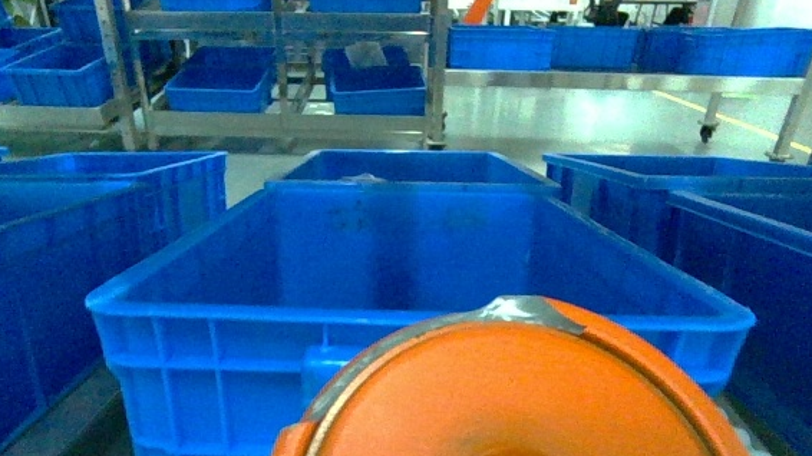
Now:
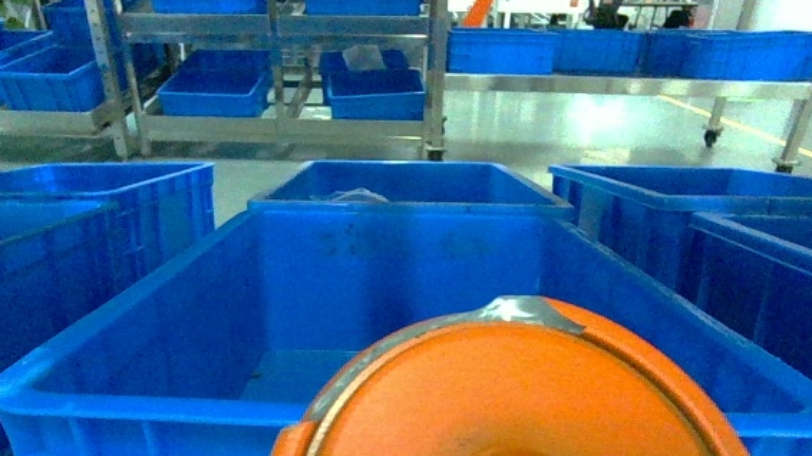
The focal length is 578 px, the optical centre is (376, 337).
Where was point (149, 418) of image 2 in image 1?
[214, 316]
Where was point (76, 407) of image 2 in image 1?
[157, 310]
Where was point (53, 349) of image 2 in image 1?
[126, 278]
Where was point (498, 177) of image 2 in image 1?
[494, 163]
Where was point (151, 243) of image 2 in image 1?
[171, 223]
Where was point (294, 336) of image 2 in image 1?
[307, 304]
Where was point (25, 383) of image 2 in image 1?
[113, 297]
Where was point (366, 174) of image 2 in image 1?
[370, 162]
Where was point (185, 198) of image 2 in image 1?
[201, 184]
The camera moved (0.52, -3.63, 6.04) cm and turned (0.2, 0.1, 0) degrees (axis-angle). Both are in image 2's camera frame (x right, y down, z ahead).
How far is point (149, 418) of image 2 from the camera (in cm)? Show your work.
In image 1: (214, 316)
Lens distortion: small
Corrected for the turn = (214, 316) rotated by (-0.2, -0.1, 0) degrees = (213, 318)
Parallax in y = 318 - 418 = -100 px
Pixels from centre = 318 - 337 = -19 px
Depth = (focal length · move down - pixels from centre · move ahead) / parallax = (578 · (-3.63) - (-19) · 6.04) / (-100) = (-2098.14 - (-114.76)) / (-100) = -1983.38 / (-100) = 19.8 cm
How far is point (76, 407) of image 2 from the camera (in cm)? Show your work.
In image 1: (157, 310)
Lens distortion: small
Corrected for the turn = (157, 310) rotated by (-0.2, -0.1, 0) degrees = (156, 312)
Parallax in y = 312 - 407 = -95 px
Pixels from centre = 312 - 337 = -25 px
Depth = (focal length · move down - pixels from centre · move ahead) / parallax = (578 · (-3.63) - (-25) · 6.04) / (-95) = (-2098.14 - (-151)) / (-95) = -1947.14 / (-95) = 20.5 cm
